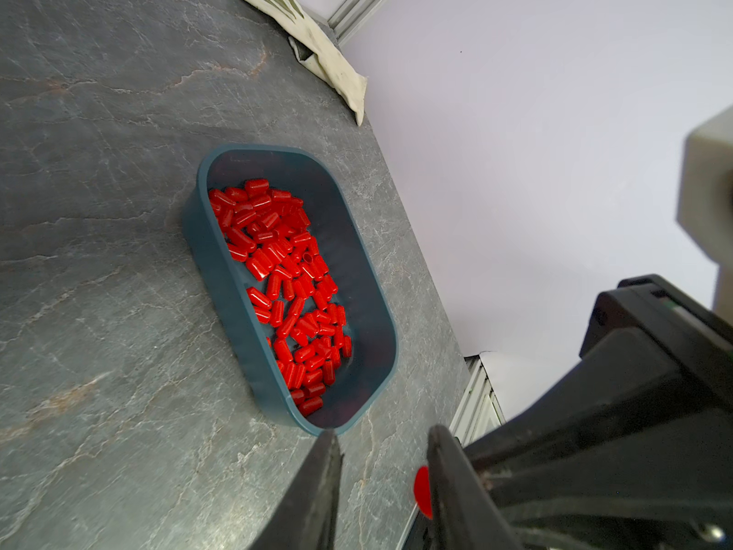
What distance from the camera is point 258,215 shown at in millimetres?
323

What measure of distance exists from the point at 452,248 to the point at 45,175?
58.7 centimetres

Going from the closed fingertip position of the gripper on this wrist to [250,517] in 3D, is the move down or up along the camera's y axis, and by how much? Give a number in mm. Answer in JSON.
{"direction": "down", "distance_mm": 131}

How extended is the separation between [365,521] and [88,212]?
36.4cm

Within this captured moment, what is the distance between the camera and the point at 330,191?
13.98 inches

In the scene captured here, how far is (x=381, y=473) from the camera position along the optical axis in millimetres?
368

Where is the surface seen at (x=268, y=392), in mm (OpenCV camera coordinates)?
(-77, 86, 247)

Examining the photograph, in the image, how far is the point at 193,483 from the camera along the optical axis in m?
0.230

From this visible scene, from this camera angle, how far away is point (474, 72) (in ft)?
1.824

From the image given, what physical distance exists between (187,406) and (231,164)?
0.188 m

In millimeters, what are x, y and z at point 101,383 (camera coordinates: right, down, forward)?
(-172, 66, 209)

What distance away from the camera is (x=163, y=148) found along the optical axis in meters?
0.283

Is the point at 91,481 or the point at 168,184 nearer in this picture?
the point at 91,481

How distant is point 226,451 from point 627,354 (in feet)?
0.890

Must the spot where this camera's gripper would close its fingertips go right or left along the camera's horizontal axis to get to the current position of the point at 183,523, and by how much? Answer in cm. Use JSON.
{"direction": "left", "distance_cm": 13.0}

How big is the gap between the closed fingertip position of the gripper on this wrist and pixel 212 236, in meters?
0.193

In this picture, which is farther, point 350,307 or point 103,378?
point 350,307

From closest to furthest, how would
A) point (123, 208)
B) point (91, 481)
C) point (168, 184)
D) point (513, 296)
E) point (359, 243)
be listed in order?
point (91, 481)
point (123, 208)
point (168, 184)
point (359, 243)
point (513, 296)

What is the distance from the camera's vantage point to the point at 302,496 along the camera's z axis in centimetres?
6.8

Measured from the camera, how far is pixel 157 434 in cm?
22.3

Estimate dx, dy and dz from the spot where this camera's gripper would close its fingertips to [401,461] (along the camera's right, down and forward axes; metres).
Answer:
(0.042, 0.175, 0.303)

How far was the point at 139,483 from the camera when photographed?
208 mm

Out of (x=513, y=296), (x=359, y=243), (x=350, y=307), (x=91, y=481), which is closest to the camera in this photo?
(x=91, y=481)

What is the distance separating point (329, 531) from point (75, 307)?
22.5 cm

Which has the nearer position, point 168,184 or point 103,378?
point 103,378

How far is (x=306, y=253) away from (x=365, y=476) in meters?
0.243

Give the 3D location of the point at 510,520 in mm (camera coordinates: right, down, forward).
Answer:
(41, 65, 87)
